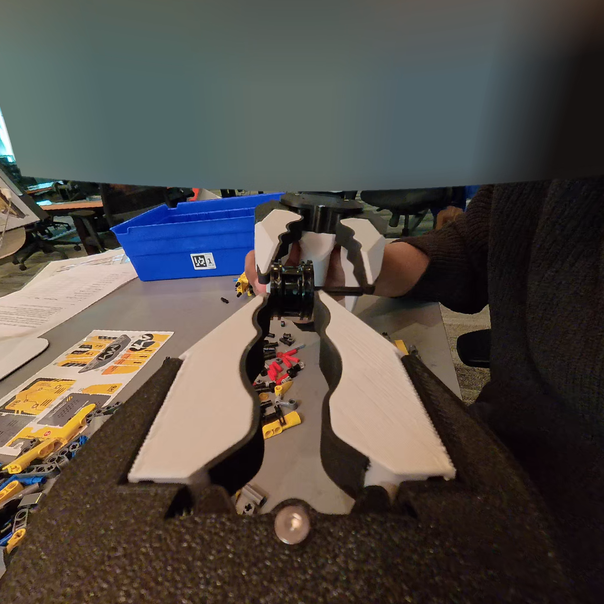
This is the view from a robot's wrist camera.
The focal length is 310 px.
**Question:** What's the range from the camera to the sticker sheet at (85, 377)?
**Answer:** The sticker sheet at (85, 377) sits about 335 millimeters away.

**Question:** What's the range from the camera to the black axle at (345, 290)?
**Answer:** The black axle at (345, 290) sits about 164 millimeters away.

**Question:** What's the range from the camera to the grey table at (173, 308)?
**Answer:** The grey table at (173, 308) sits about 470 millimeters away.

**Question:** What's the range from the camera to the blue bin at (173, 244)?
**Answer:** The blue bin at (173, 244) sits about 539 millimeters away.

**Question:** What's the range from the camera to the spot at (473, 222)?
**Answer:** The spot at (473, 222) sits about 372 millimeters away.

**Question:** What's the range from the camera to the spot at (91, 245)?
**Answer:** The spot at (91, 245) sits about 2210 millimeters away.

